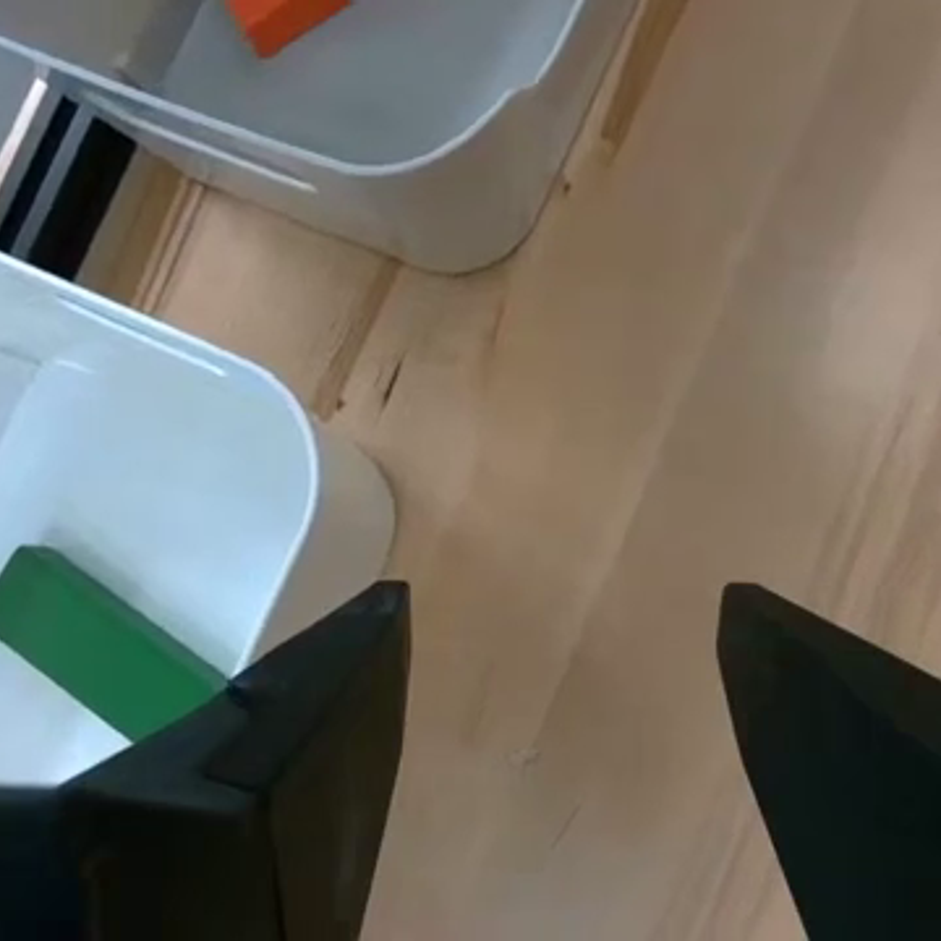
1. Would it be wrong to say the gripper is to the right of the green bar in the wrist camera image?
no
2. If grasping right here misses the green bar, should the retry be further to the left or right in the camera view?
left
